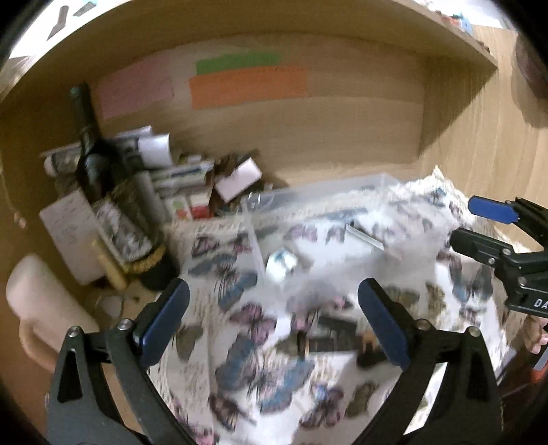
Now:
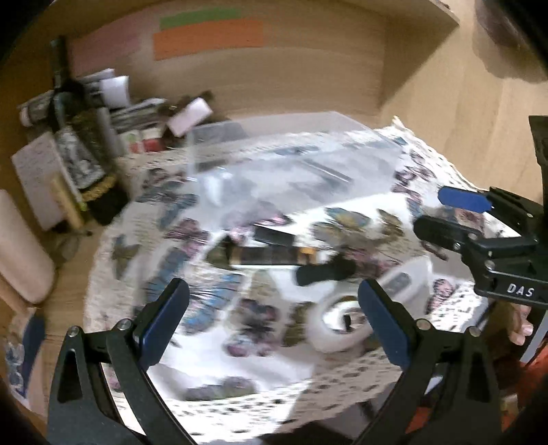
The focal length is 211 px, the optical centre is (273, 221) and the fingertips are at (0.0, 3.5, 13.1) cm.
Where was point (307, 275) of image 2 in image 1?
[367, 357]
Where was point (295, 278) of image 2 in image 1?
[356, 360]
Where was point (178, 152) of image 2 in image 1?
[228, 219]
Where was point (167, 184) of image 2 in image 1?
[219, 256]
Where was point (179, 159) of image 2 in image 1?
[230, 226]
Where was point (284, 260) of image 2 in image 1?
[347, 346]
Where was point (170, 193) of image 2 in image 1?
[225, 267]
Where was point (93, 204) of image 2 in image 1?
[141, 275]
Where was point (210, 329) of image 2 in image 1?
[283, 408]
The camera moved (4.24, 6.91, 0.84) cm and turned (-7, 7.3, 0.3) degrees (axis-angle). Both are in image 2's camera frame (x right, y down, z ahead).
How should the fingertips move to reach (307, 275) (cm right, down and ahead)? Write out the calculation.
Match in image 1: (367, 357)
Lens distortion: too large to triangulate
Depth ≈ 17.2 cm
Right of the camera ≈ 2.9 cm
Down from the camera ≈ 4.5 cm
Offset = (right, down, depth) - fingertips = (2.9, 4.5, 17.2) - (0.0, 3.5, 13.1) = (2.9, 1.0, 4.1) cm
Between the fingers? no
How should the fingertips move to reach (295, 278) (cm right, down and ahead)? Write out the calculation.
Match in image 1: (356, 360)
Lens distortion: too large to triangulate
Depth ≈ 17.7 cm
Right of the camera = (x - centre x) · depth / focal length = (295 - 273) · 17.7 / 211 = 1.8 cm
Down from the camera = (y - centre y) · depth / focal length = (278 - 221) · 17.7 / 211 = 4.8 cm
Offset = (right, down, depth) - fingertips = (1.8, 4.8, 17.7) - (0.0, 3.5, 13.1) = (1.8, 1.3, 4.6) cm
Between the fingers? no
